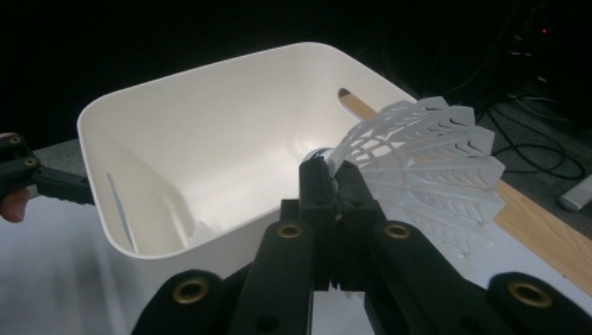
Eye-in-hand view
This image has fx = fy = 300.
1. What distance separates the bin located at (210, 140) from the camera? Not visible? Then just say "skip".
35.6 cm.
